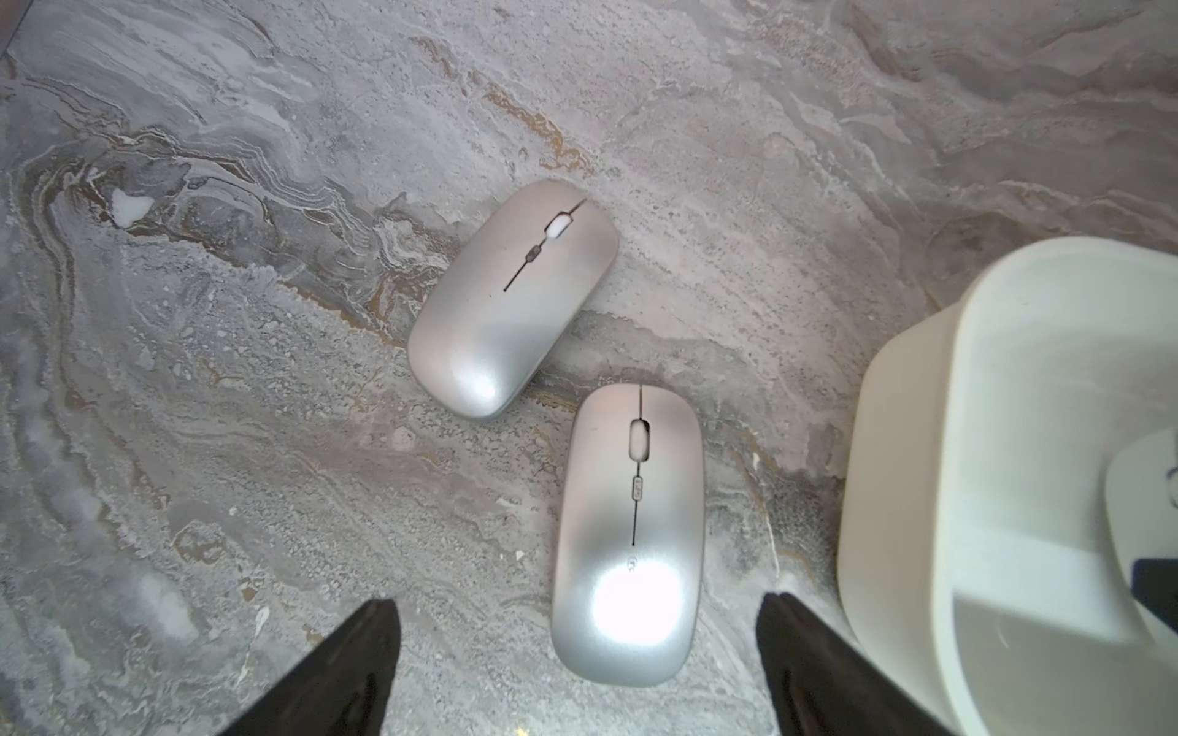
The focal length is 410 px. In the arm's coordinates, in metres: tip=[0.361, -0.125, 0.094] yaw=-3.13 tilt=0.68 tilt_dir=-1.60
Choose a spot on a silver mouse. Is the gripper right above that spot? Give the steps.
Silver mouse: pixel (513, 289)
Spot straight below the gripper: (574, 556)
Error right in the image ≈ -0.026 m
Error up in the image ≈ 0.098 m
Image right, in the arm's axes = (cos(yaw), sin(yaw)) = (cos(-3.13), sin(-3.13)) = (-1.000, -0.012)
Image up, in the arm's axes = (-sin(yaw), cos(yaw)) = (0.012, -1.000)
Move = error right · image right + error up · image up = -0.026 · (-1.000, -0.012) + 0.098 · (0.012, -1.000) = (0.027, -0.098) m
Target = tip + move = (0.361, -0.125) + (0.027, -0.098) = (0.388, -0.223) m
Length of the move = √(0.027² + (-0.098)²) = 0.102 m
Lined up (within 0.02 m)? 0.102 ≥ 0.02, so no
